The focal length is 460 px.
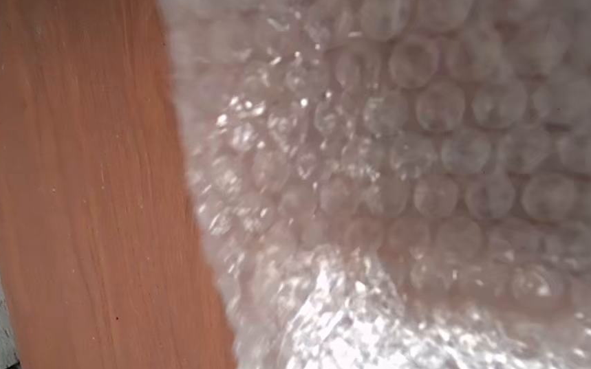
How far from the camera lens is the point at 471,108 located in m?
0.113

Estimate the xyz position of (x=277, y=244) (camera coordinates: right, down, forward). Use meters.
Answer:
(-0.007, 0.019, 0.154)

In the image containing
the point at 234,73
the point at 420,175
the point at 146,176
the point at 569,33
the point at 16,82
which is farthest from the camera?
the point at 16,82

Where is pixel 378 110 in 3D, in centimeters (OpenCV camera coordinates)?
(1.9, -1.6, 12.5)

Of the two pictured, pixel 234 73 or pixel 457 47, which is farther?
pixel 234 73

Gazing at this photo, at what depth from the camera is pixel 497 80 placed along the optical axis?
0.360 feet

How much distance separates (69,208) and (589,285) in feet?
0.773

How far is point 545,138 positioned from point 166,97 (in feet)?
0.409

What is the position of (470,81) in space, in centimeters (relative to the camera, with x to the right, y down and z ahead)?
(3.7, -2.0, 11.3)

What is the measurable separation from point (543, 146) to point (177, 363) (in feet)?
0.575

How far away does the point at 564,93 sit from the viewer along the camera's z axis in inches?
4.09

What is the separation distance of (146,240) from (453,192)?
0.460ft

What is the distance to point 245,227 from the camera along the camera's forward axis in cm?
16.1

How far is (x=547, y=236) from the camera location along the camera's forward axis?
0.110 metres

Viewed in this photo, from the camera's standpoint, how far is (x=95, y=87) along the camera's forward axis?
0.677ft

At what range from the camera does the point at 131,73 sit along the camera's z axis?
0.189 meters

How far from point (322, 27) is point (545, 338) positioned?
8.9 cm

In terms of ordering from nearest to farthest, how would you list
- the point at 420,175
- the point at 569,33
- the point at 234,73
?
the point at 569,33 < the point at 420,175 < the point at 234,73

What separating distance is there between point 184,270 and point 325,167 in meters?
0.088

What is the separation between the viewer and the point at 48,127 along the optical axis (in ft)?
0.796

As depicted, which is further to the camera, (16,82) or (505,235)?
(16,82)

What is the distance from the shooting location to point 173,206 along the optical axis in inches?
7.40

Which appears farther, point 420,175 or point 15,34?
point 15,34
